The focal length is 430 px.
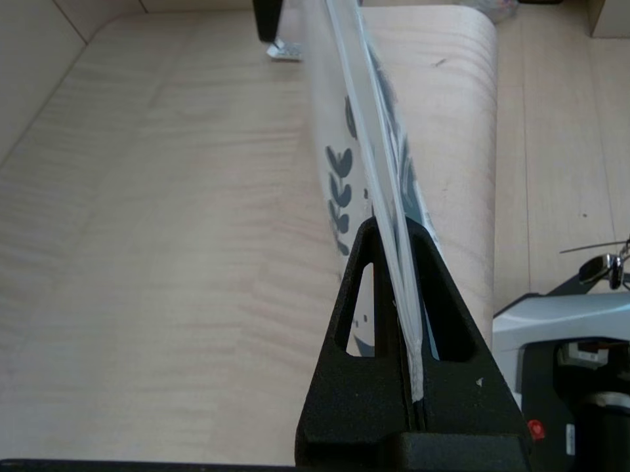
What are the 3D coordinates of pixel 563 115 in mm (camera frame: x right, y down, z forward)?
(700, -342, 1149)

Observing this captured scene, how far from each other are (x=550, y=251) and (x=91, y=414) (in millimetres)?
989

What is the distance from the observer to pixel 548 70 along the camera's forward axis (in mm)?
1243

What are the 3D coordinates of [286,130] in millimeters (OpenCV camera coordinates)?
(-18, -72, 298)

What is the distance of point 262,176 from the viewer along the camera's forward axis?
28.3cm

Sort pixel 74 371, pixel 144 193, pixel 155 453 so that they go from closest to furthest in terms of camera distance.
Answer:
pixel 155 453, pixel 74 371, pixel 144 193

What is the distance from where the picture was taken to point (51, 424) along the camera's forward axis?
228 millimetres

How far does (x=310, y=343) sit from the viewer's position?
22.0 cm

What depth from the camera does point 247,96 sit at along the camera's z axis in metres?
0.323

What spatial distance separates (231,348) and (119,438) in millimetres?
67

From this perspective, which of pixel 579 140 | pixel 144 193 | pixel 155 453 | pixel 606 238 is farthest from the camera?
pixel 579 140

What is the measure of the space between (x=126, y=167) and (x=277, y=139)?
0.352 feet

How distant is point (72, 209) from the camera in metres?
0.301

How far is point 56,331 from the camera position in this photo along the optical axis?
25.6 centimetres

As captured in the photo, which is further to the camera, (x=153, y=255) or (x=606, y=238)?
(x=606, y=238)

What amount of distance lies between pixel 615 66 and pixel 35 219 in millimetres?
1494

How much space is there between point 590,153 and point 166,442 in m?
1.215

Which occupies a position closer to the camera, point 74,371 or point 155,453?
point 155,453

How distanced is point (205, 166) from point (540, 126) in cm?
113.2

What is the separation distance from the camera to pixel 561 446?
1.929 ft

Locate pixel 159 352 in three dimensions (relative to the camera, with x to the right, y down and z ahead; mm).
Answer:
(-82, 62, 236)

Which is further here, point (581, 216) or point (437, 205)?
point (581, 216)

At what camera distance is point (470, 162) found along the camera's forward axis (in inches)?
10.26
